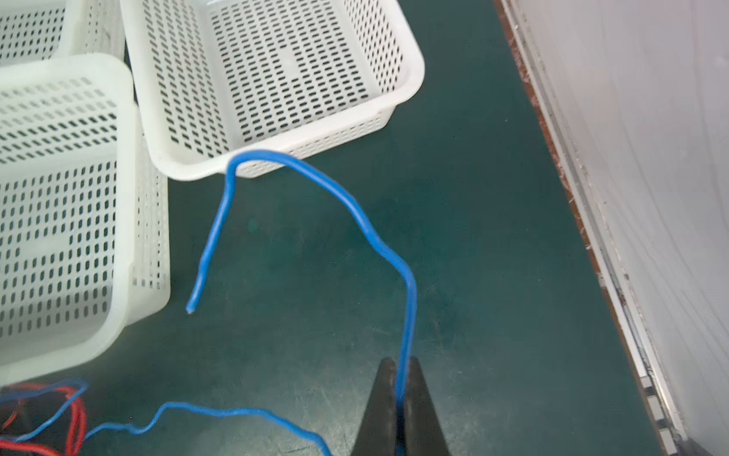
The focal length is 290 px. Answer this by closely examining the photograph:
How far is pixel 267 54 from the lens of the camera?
0.41 meters

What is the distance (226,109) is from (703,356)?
1.977 ft

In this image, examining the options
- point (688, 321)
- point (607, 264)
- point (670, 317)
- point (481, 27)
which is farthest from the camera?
point (481, 27)

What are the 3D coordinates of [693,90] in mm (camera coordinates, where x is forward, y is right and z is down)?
(219, 293, -114)

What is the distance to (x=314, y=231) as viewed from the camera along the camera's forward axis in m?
0.36

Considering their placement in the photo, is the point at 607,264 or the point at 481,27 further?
the point at 481,27

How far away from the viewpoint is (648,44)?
251 mm

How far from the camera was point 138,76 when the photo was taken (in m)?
0.30

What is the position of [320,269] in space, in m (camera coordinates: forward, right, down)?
(0.350, -0.048, 0.043)

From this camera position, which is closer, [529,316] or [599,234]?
[529,316]

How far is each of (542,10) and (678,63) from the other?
243 mm

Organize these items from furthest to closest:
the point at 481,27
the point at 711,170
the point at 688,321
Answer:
the point at 481,27, the point at 688,321, the point at 711,170

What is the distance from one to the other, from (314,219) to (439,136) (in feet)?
0.61

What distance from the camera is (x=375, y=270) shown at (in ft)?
1.12

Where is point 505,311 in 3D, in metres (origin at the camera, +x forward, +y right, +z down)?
(0.316, 0.157, 0.086)

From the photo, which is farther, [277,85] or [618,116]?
[277,85]

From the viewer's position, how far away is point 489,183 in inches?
13.69

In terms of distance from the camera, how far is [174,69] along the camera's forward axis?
0.34m

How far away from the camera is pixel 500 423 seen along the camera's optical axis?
0.29 meters

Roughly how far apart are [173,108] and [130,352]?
24.6cm

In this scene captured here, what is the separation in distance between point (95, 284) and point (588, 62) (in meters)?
0.64

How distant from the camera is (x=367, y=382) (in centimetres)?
31.9

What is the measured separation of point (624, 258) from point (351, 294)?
13.81 inches
